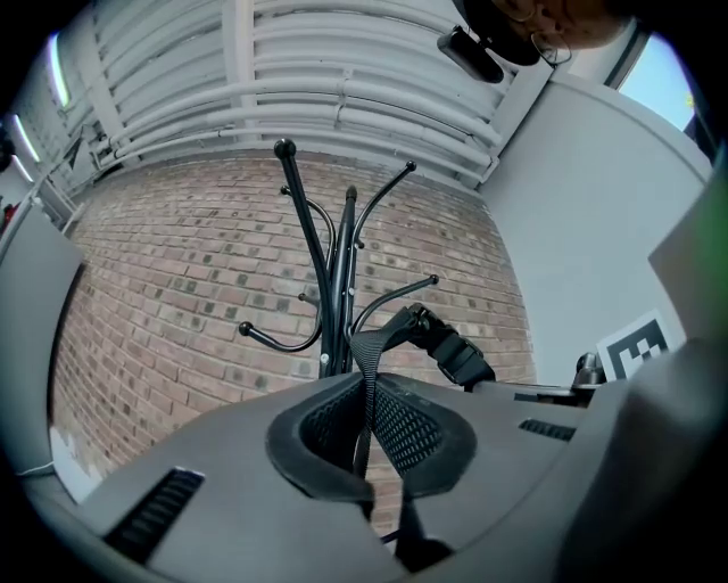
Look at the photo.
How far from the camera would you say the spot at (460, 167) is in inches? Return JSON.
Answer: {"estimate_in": 35.3}
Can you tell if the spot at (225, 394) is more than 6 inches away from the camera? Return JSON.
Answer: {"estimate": true}
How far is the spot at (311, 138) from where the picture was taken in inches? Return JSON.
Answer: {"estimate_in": 33.4}
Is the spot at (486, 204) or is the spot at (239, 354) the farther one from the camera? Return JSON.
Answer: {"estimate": "spot at (486, 204)"}
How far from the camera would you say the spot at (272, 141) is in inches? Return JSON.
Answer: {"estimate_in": 34.5}
